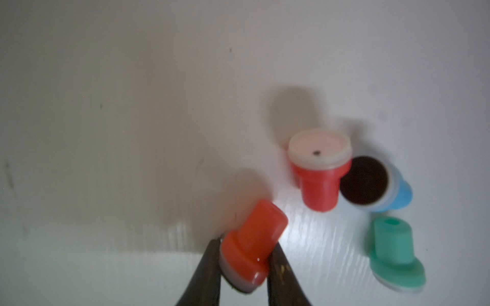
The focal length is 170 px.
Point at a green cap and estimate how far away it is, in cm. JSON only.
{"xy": [399, 271], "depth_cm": 9.6}
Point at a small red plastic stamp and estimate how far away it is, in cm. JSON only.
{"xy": [320, 148], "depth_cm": 7.3}
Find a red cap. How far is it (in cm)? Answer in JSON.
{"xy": [249, 243], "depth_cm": 7.8}
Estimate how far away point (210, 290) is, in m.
0.067
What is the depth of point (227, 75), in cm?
7.6
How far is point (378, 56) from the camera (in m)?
0.082
